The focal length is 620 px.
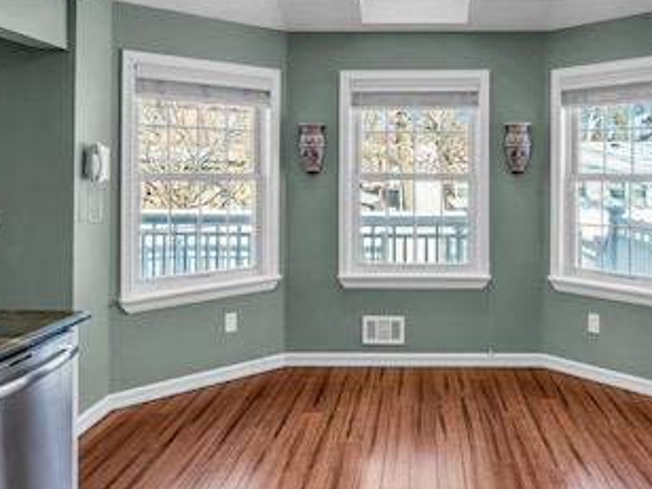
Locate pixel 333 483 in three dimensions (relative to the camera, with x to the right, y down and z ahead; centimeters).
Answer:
(6, 108, 303)

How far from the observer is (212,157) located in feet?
14.3

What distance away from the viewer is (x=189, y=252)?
4.35 metres

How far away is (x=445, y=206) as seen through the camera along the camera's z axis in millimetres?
4493

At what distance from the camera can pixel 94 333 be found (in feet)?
12.7

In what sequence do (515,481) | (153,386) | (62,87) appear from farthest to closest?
(153,386)
(62,87)
(515,481)

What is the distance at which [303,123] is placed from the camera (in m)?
4.46

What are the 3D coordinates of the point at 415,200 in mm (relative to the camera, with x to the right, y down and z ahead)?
(672, -333, 4518)

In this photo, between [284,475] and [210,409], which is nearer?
[284,475]

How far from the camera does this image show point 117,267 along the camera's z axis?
3993 mm

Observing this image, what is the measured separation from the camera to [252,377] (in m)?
4.56

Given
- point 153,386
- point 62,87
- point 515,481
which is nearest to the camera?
point 515,481

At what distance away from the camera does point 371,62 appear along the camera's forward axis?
4361mm

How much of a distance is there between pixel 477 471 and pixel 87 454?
77.4 inches

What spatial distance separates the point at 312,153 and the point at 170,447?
202 centimetres

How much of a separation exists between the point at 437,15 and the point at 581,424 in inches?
109

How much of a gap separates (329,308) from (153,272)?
4.05ft

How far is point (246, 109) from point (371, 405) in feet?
7.07

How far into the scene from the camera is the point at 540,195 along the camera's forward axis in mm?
4292

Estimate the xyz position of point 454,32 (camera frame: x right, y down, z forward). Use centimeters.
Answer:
(92, -152, 424)

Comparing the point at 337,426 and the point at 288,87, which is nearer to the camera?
the point at 337,426

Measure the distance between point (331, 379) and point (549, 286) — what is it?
1655 millimetres

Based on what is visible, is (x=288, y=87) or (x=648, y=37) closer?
(x=648, y=37)
